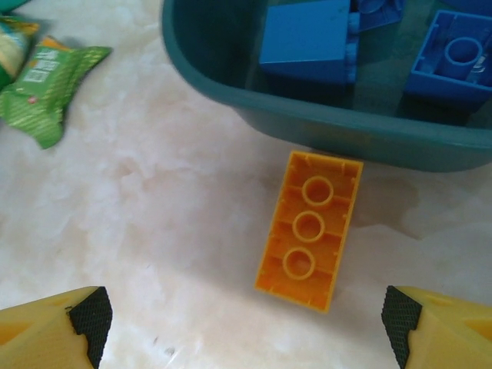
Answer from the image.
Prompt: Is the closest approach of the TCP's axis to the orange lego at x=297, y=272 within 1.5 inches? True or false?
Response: true

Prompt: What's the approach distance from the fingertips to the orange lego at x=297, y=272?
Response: Roughly 3.2 centimeters ahead of the tips.

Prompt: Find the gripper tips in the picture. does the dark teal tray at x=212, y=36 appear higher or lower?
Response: In the picture, the dark teal tray at x=212, y=36 appears higher than the gripper tips.

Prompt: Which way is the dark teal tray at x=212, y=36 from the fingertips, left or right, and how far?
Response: That's 1.7 centimeters to the left.

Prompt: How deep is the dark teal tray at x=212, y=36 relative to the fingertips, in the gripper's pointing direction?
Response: 9.9 centimeters ahead.

